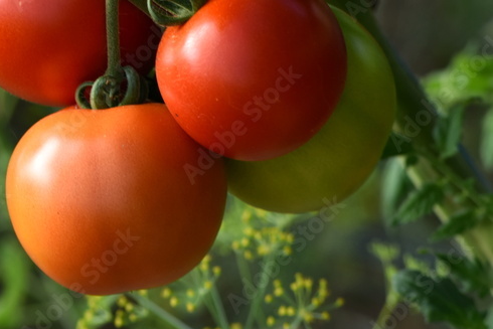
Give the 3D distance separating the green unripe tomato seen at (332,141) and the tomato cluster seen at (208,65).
0.060 metres.
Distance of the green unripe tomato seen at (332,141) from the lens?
0.460 metres.
